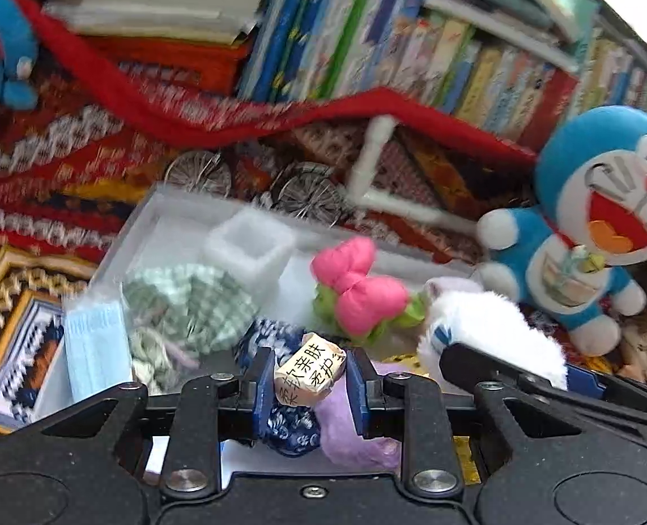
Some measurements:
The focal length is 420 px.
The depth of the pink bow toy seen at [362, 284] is 26.7cm.
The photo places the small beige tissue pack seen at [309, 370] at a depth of 14.0cm.
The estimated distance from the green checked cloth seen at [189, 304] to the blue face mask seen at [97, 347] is 5.9cm.
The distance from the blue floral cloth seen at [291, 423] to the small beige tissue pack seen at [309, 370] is 9.8cm.
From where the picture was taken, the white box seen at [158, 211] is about 33.0cm away.
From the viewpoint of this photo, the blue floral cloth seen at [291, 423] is 22.2cm away.
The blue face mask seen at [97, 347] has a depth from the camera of 20.1cm.
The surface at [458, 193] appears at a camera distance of 48.2cm.
